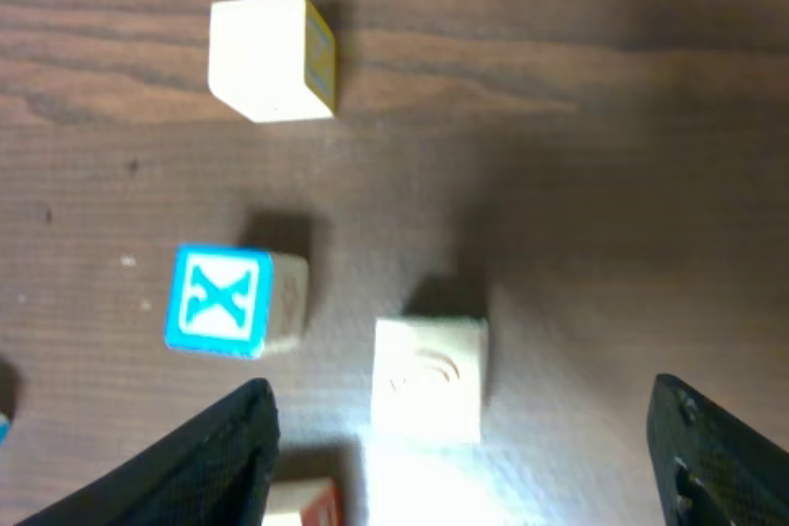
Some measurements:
Q: How wide does the hand have to open to take the cyan-marked block seen at (240, 286) (cm)?
A: About 4.0 cm across.
Q: What does the snail-picture block seen at (430, 348) measure across (cm)?
A: About 3.1 cm.
Q: What depth does the camera see the snail-picture block seen at (430, 348) at (cm)?
A: It's about 14.8 cm away.
